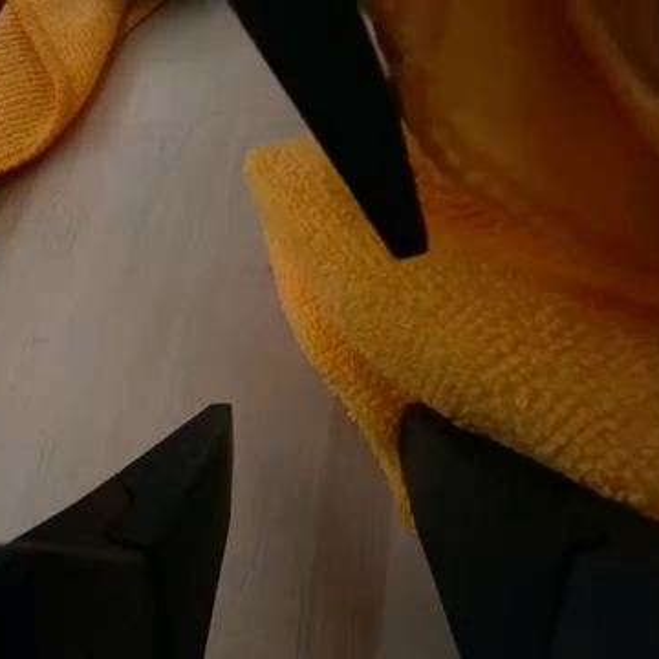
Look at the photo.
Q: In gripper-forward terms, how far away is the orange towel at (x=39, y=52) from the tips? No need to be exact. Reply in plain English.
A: It's 0.11 metres.
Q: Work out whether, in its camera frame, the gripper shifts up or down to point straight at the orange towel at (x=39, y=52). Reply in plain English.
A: In the picture, up.
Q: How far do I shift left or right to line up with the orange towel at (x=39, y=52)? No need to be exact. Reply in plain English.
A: Something like 0.08 metres to the left.
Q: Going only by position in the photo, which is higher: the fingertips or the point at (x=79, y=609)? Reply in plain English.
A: In the photo, the fingertips appear higher than the point at (x=79, y=609).
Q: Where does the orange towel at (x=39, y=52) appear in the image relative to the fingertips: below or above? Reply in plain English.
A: In the image, the orange towel at (x=39, y=52) is above the fingertips.
